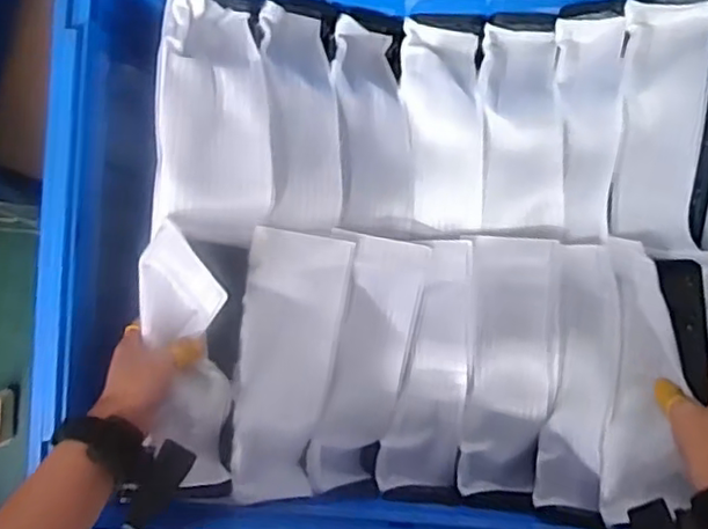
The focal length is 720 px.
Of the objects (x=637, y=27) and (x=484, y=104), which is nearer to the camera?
(x=637, y=27)

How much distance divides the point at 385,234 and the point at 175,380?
10.02 inches

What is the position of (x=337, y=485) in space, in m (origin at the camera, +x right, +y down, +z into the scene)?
(-0.016, 0.214, 0.707)

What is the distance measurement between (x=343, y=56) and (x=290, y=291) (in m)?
0.241

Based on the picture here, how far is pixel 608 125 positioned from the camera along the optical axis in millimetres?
640

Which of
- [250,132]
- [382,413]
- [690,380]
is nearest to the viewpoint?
[690,380]

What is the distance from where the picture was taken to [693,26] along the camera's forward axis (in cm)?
57.3

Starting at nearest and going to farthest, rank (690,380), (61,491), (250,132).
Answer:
1. (61,491)
2. (690,380)
3. (250,132)

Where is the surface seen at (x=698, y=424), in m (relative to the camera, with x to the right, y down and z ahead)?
(0.261, 0.121, 0.555)

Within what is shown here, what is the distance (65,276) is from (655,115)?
0.512 m

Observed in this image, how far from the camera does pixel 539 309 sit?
691mm

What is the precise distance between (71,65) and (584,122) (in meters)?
0.456

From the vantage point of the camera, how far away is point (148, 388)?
57.1cm

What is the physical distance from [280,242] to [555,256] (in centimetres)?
25.5

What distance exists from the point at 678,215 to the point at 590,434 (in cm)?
20.7

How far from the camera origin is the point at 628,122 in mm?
622

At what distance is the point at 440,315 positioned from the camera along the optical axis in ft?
2.382

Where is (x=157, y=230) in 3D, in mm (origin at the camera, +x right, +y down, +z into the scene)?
(-172, -30, 631)

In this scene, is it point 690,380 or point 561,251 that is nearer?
point 690,380

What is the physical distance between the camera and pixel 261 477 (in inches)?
25.98

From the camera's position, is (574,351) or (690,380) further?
(574,351)

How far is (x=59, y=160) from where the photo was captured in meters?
0.595

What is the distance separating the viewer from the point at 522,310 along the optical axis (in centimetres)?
69.8
